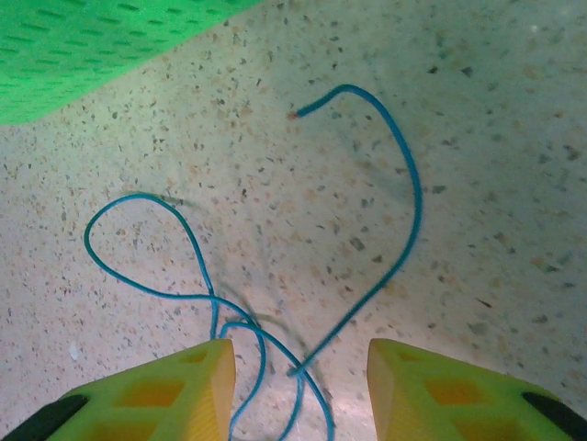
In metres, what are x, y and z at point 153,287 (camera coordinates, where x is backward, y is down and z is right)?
(-0.154, 0.029, -0.060)

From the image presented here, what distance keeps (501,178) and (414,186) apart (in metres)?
0.021

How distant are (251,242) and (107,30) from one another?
0.077m

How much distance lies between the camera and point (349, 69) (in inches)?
4.23

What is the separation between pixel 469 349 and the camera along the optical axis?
0.319ft

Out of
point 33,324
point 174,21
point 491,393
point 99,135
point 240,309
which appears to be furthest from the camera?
point 33,324

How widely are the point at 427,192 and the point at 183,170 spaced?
92mm

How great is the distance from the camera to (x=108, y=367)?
0.568ft

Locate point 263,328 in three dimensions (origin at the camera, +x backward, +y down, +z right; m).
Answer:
(-0.129, 0.039, -0.011)

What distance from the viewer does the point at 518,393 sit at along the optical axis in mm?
62

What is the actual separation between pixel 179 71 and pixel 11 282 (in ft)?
0.562

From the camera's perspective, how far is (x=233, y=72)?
0.127 m

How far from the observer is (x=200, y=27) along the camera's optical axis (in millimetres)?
122

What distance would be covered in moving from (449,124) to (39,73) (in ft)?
0.414

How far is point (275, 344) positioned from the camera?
0.407 feet

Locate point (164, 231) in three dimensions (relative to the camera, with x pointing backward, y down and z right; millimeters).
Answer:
(-149, 4, -53)

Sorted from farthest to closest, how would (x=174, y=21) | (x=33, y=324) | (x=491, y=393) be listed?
(x=33, y=324)
(x=174, y=21)
(x=491, y=393)

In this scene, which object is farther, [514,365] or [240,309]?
[240,309]

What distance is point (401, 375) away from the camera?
0.070 meters

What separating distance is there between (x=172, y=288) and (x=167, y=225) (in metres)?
0.026

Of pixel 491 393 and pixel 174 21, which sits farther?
pixel 174 21

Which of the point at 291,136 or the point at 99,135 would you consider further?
the point at 99,135

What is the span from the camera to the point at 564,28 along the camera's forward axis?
83 millimetres
